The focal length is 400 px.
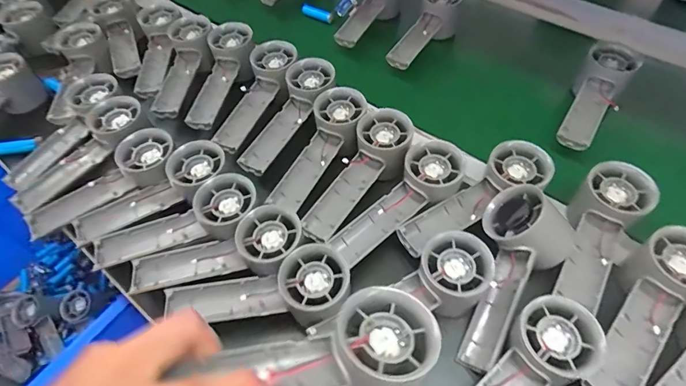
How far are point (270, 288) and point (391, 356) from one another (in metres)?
0.149

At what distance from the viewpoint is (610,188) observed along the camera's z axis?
371mm

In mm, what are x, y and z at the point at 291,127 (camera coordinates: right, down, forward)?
(-58, -73, 454)

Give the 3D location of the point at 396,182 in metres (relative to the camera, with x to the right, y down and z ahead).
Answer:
(0.054, -0.010, 0.408)

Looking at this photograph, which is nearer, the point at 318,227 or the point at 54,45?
the point at 318,227

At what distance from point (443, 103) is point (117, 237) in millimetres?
551

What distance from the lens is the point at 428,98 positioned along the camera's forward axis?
69.1 cm

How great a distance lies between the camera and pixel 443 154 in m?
0.399

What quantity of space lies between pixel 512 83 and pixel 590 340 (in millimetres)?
559

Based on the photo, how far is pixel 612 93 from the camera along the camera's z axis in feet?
1.550

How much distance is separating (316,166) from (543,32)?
50.8 centimetres

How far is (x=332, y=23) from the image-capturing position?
1.935 ft

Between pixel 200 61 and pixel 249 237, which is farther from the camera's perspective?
pixel 200 61

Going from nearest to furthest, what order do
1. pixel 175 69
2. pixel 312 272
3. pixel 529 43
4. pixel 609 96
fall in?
1. pixel 312 272
2. pixel 609 96
3. pixel 175 69
4. pixel 529 43

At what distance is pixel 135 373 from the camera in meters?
0.197

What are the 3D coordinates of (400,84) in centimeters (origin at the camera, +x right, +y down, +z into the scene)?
(9.0, -17.1, 63.7)

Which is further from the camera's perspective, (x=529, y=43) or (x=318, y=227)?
(x=529, y=43)

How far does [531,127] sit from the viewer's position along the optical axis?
81.1cm

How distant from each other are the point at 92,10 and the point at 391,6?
41.8 cm

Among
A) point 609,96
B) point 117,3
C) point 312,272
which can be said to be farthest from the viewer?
point 117,3

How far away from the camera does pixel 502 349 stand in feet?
1.020

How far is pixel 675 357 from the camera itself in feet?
0.989

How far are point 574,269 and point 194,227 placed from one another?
345 mm
